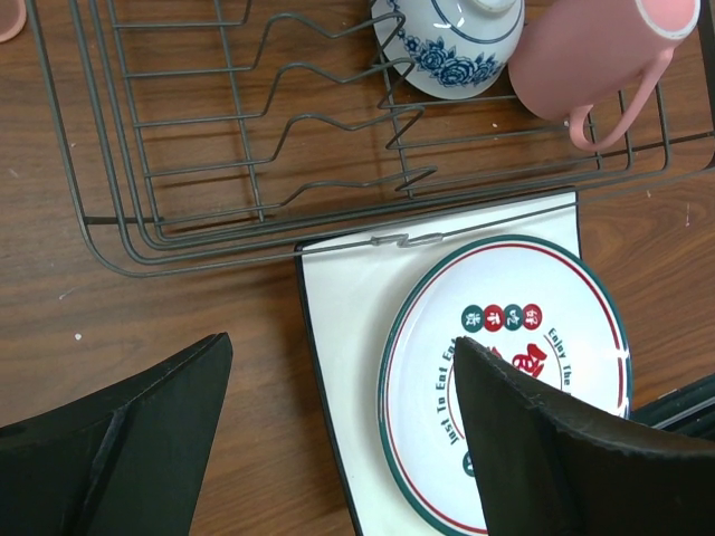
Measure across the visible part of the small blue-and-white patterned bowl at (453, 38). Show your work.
Real size ~ 9.3 cm
Edges: (382, 50), (514, 50)
Apparent size = 514 - 382 = 132 px
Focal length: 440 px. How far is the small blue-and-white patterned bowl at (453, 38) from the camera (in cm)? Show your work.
Depth = focal length * real size / apparent size = 440 * 9.3 / 132 = 31.0 cm
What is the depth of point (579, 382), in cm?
31.8
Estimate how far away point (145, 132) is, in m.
0.280
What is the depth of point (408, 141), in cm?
34.5
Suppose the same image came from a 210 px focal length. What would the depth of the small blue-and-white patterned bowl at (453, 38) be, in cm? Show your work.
Depth = focal length * real size / apparent size = 210 * 9.3 / 132 = 14.8 cm
